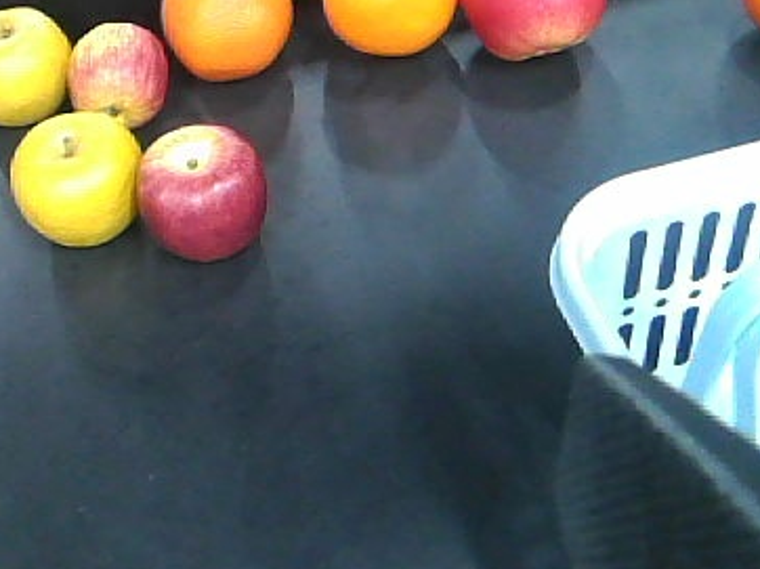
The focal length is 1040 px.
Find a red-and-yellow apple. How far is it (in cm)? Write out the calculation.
Location: (120, 57)
Edge pixels: (73, 55), (166, 87)
Apparent size = sqrt((166 - 73)^2 + (87 - 55)^2) = 98 px
Physical size ≈ 6.5 cm
Depth = focal length * physical size / apparent size = 1040 * 6.5 / 98 = 69.0 cm
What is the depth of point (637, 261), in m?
0.461
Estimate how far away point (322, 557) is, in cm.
49.1
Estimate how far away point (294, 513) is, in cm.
50.8
